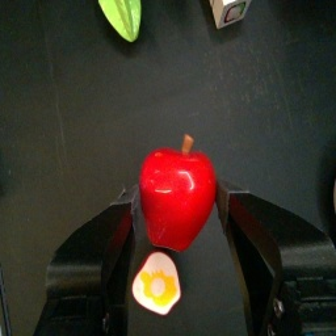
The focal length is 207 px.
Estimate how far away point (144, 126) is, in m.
0.285
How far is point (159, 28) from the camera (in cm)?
29.6
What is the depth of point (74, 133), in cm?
28.9
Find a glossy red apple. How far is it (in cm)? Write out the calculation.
Pixel: (178, 197)
Opposite edges: (139, 193), (215, 193)
Size in the image = 215 - 139 = 76 px
Physical size: about 4.8 cm
Distance from the camera = focal length * physical size / size in the image = 207 * 4.8 / 76 = 13.1 cm
